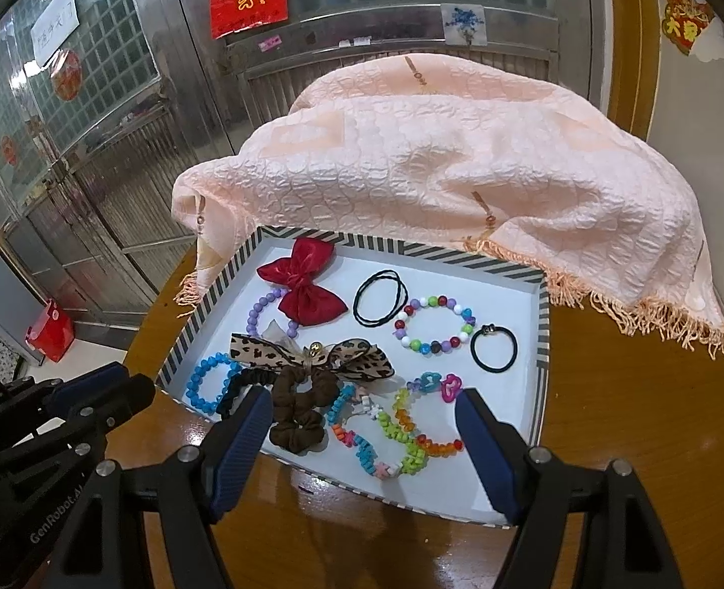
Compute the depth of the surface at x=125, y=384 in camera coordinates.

approx. 115 millimeters

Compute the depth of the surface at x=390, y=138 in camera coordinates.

approx. 327 millimeters

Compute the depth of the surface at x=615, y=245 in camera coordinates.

approx. 240 millimeters

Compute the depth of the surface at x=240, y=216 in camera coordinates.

approx. 379 millimeters

